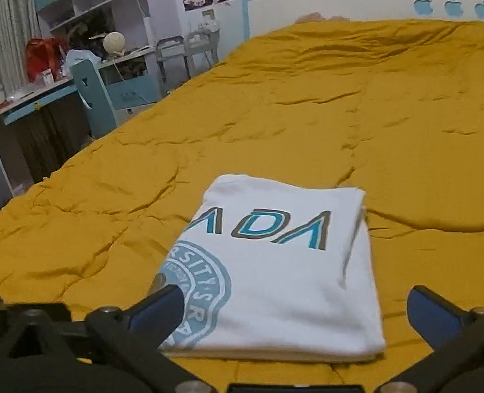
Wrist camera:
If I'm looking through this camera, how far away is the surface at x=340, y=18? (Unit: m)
about 1.623 m
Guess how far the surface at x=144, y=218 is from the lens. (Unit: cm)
about 56.4 cm
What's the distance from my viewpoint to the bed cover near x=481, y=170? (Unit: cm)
about 47.9 cm
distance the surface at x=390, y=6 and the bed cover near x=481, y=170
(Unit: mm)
about 1436 mm
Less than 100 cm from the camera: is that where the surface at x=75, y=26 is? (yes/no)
no
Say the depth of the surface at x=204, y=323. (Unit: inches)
about 12.5 in
